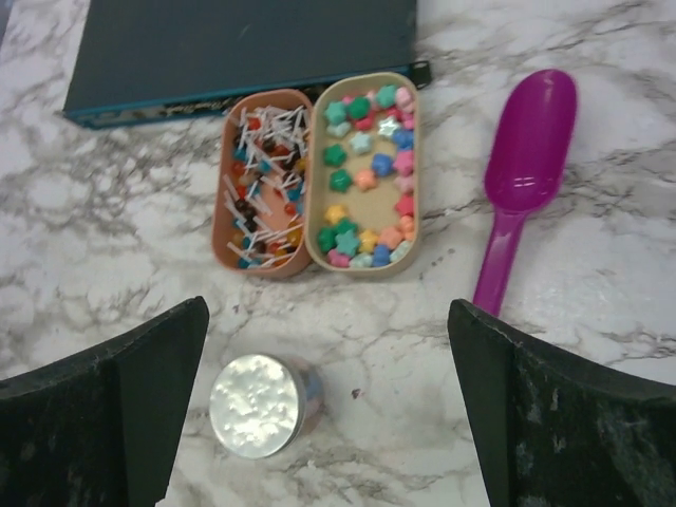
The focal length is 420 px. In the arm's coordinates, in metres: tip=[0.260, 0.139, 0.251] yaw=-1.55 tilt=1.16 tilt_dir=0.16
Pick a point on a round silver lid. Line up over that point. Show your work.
Round silver lid: pixel (255, 404)
Spot straight below the gripper: (422, 345)
Gap right in the image: about -0.129 m
Gap up in the image: about -0.046 m
Image right, in the arm's axes = (cos(yaw), sin(yaw)) = (cos(-1.55), sin(-1.55)) = (0.021, -1.000)
Image up, in the arm's axes = (-sin(yaw), cos(yaw)) = (1.000, 0.021)
Move = gap right * image right + gap up * image up = -0.129 * (0.021, -1.000) + (-0.046) * (1.000, 0.021) = (-0.049, 0.128) m
Target = tip + move = (0.260, 0.139) + (-0.049, 0.128) = (0.211, 0.267) m
Distance to move = sqrt((-0.049)^2 + 0.128^2) = 0.137 m
Lined up before moving (within 0.02 m)? 0.137 >= 0.02, so no
